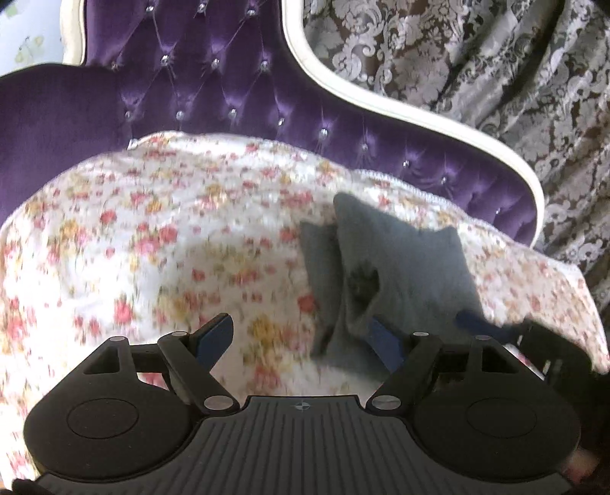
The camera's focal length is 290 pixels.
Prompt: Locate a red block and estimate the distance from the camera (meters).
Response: not found

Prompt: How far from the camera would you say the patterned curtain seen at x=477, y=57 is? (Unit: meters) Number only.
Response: 0.386

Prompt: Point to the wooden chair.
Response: not in view

